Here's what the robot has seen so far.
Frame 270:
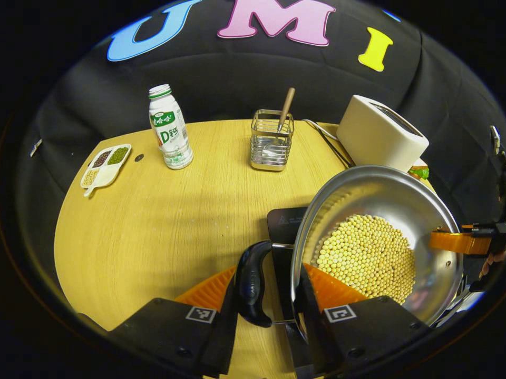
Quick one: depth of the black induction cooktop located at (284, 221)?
8.0 inches
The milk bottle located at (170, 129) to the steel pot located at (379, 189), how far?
13.8 inches
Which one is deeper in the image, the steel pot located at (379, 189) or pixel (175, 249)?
Pixel (175, 249)
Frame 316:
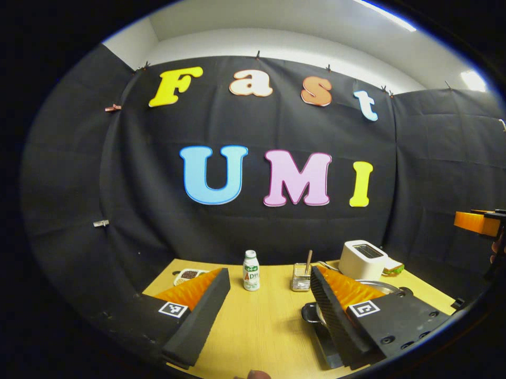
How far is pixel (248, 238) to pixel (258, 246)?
3.1 inches
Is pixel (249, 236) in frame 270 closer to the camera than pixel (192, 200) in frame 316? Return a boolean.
True
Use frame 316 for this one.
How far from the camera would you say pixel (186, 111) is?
30.4 inches
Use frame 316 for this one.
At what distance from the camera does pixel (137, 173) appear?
29.2 inches
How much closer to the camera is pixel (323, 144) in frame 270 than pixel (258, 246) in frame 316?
16.7 inches
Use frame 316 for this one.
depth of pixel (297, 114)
32.5 inches
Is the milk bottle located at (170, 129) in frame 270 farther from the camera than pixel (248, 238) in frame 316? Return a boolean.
False
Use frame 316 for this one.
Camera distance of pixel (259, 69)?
31.4 inches
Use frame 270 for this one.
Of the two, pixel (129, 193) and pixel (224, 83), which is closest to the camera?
Pixel (129, 193)
